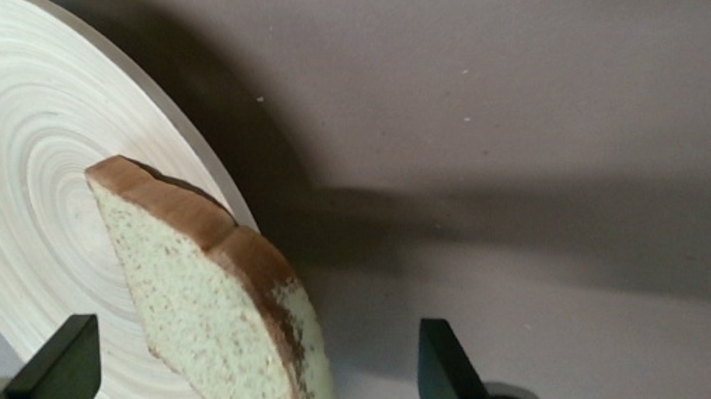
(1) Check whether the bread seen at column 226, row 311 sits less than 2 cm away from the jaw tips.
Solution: nope
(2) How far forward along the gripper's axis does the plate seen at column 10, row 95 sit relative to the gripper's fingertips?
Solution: ~13.6 cm
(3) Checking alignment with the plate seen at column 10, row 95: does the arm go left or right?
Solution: left
